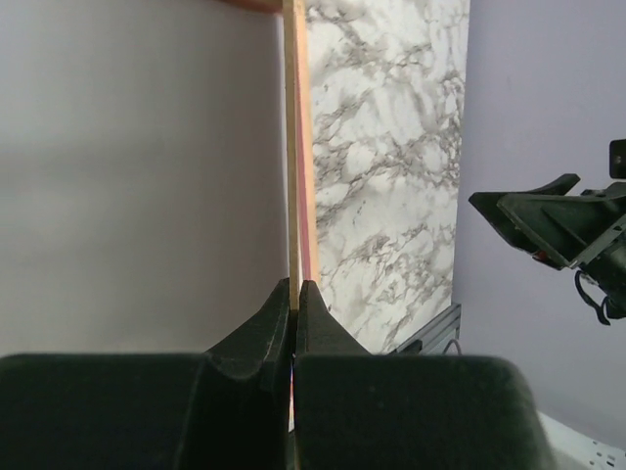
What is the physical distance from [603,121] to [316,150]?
56.4 cm

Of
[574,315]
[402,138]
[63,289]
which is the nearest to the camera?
[63,289]

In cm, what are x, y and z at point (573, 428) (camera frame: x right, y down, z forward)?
(54.0, 39.6, 79.6)

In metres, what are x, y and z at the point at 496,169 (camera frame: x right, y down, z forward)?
(0.372, -0.145, 0.789)

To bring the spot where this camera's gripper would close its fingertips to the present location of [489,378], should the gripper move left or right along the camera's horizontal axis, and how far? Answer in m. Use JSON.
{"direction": "right", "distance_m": 0.021}

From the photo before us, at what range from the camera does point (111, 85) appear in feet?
0.888

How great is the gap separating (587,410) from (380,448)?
3.208 feet

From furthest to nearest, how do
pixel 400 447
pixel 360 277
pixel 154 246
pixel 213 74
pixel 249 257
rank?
pixel 360 277
pixel 249 257
pixel 213 74
pixel 154 246
pixel 400 447

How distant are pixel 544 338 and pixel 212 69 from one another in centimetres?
81.7

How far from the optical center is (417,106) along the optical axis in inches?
24.88

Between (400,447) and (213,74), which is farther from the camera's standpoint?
(213,74)

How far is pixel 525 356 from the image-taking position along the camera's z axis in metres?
0.832

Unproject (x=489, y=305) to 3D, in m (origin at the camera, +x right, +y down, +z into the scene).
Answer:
(0.390, 0.149, 0.860)

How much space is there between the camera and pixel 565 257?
1.116 ft

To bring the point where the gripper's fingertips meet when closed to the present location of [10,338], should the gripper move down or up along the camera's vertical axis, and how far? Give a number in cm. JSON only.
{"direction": "down", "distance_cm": 4.4}

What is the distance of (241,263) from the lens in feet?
1.265

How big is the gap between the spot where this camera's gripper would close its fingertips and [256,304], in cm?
27.0

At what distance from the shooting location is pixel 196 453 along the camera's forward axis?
3.5 cm

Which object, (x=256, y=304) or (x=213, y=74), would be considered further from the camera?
(x=256, y=304)

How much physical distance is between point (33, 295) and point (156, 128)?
0.147 m

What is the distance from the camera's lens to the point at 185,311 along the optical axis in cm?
34.2

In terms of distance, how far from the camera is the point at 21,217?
240 mm

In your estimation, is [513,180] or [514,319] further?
[514,319]

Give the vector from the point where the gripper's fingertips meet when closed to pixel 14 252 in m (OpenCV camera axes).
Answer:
(-0.184, -0.011, 0.090)

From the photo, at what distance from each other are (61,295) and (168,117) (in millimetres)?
154

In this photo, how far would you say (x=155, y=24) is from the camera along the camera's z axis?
0.288m

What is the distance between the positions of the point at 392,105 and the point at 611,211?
330 millimetres
